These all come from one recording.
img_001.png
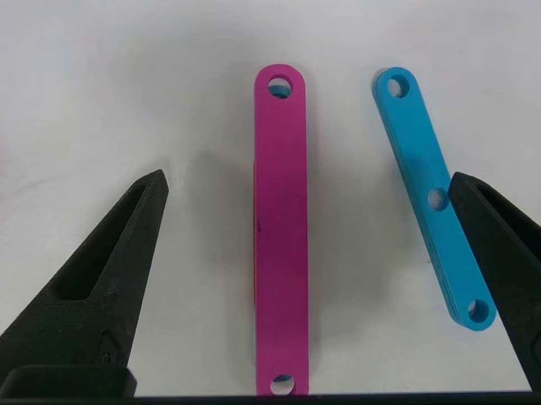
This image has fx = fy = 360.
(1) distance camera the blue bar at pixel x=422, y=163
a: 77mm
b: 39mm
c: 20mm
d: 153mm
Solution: d
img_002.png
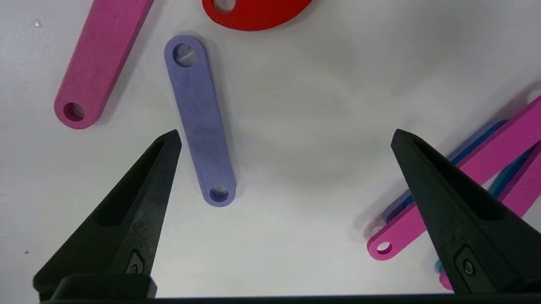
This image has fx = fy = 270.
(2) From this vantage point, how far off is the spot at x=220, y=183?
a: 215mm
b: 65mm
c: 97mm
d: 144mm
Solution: d
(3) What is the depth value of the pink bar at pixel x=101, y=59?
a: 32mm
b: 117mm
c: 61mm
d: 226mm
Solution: b
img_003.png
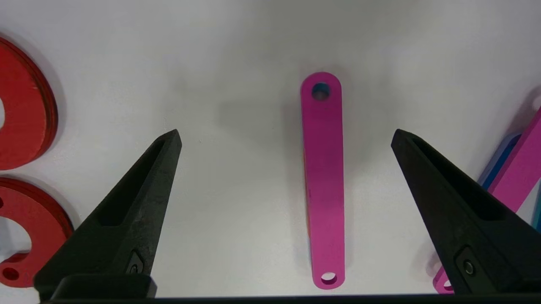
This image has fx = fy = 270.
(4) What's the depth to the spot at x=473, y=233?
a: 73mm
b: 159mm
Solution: a
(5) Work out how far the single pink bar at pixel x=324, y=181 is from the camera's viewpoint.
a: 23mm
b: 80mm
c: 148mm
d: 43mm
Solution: c
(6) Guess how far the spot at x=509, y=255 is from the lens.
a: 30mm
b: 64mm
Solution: b
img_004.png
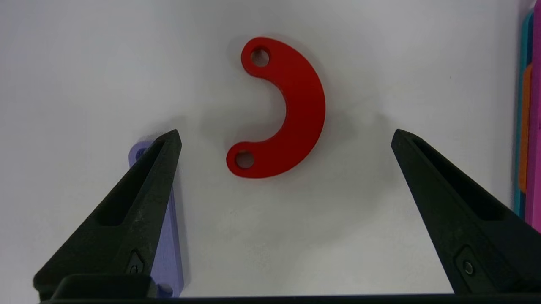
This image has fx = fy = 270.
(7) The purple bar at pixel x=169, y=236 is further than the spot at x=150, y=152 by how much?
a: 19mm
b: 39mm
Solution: b
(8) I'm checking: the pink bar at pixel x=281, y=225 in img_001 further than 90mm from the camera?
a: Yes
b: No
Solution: a
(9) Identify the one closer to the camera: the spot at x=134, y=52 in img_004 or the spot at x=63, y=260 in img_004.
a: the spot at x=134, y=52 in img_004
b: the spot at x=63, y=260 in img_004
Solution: b
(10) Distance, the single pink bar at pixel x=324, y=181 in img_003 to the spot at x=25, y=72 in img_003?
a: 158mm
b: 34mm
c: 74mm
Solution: a
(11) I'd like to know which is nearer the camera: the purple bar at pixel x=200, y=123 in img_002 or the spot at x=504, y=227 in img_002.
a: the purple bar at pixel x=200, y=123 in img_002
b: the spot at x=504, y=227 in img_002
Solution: b
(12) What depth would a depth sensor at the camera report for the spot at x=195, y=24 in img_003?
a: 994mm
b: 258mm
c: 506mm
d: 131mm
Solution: d
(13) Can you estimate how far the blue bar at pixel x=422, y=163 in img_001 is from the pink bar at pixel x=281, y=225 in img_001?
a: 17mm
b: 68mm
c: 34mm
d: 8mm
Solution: b
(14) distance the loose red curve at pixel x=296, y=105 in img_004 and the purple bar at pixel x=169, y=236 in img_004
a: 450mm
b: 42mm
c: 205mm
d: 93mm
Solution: d
